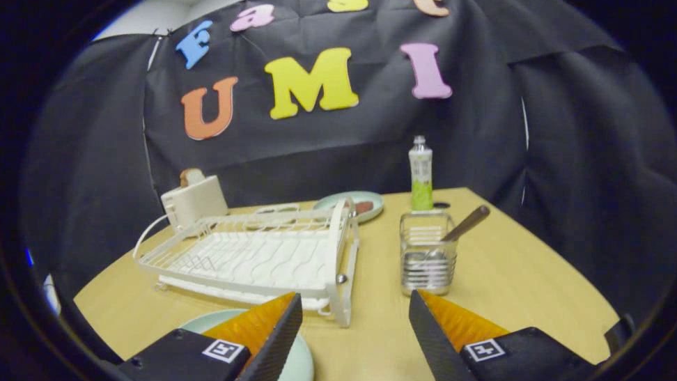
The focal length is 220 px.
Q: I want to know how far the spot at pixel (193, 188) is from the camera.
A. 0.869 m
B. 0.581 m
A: B. 0.581 m
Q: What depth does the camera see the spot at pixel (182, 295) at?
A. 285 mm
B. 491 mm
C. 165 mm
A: A. 285 mm
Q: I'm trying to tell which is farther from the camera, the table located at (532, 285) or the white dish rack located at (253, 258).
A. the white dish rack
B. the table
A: A. the white dish rack
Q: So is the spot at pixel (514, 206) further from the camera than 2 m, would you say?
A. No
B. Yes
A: A. No
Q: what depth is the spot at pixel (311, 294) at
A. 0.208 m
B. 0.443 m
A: A. 0.208 m
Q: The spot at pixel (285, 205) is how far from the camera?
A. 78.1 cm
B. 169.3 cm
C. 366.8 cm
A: A. 78.1 cm
